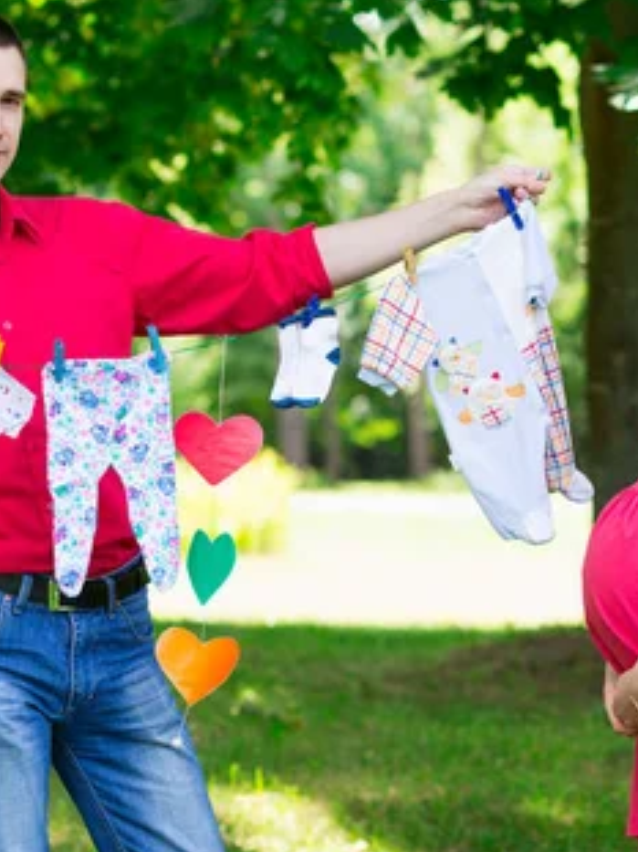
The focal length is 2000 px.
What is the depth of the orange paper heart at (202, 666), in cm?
434.0
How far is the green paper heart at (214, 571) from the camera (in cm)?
419.5
